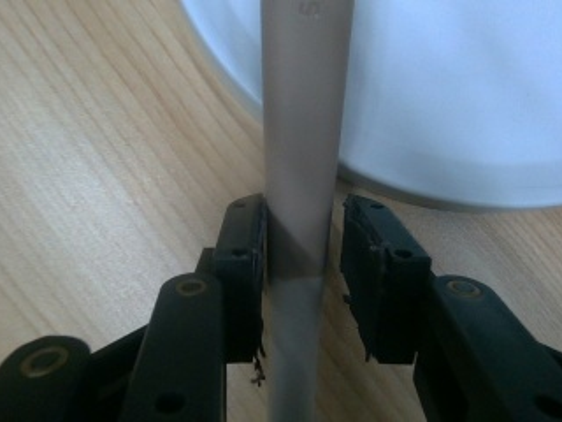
Query: Between the spot at (72,141) and the spot at (122,291), how far is it in cm?
Result: About 5.0 centimetres
Query: Between the spot at (136,232) and the spot at (14,303), how far is it in cm?
Result: About 4.2 centimetres
Query: Between the spot at (252,368) and the spot at (418,327), how far is it in cm?
Result: About 4.4 centimetres
Query: Between the spot at (148,127) and the spot at (418,327), which is further from where the shot was taken?
Result: The spot at (148,127)
Query: So how far away from us is the spot at (72,141) in this picture in cm?
Result: About 11.8 centimetres
